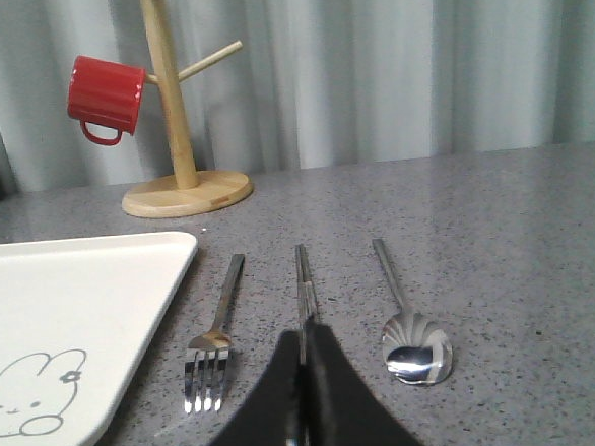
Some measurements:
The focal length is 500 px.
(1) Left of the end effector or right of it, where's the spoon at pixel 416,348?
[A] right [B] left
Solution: A
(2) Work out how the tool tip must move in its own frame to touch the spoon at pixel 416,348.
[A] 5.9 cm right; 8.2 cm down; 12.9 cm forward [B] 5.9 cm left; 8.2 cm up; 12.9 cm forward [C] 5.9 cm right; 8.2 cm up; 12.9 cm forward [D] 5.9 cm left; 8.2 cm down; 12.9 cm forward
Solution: A
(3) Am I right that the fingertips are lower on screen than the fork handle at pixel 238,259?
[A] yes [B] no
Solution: A
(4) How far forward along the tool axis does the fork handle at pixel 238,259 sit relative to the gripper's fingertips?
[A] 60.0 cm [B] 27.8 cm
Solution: B
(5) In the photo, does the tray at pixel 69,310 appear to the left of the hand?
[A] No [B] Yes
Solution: B
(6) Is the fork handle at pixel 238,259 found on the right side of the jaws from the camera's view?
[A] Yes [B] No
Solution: B
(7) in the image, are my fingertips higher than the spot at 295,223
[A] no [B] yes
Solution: A
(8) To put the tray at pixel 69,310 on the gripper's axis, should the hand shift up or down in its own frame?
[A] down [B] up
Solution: A
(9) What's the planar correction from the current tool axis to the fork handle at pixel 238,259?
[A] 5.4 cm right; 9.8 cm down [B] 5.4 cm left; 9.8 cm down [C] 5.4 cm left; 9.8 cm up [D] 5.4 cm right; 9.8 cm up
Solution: B
